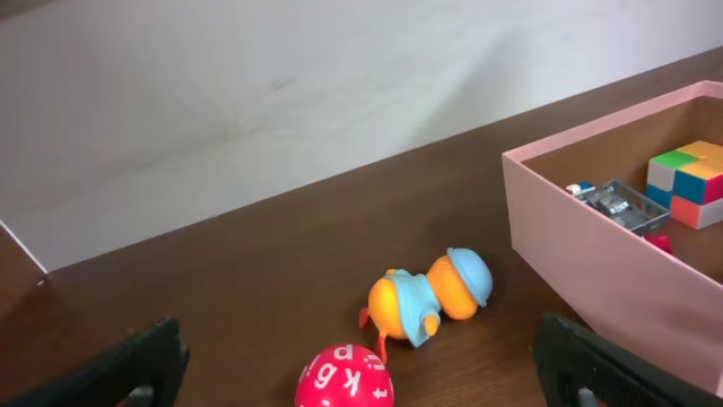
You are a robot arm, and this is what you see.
Seen by the camera, which item is not farther right, the multicoloured cube near (686, 170) or the yellow toy duck? the yellow toy duck
If someone behind the camera can't find the yellow toy duck, should I say check to the right or left of the multicoloured cube near (686, 170)? left
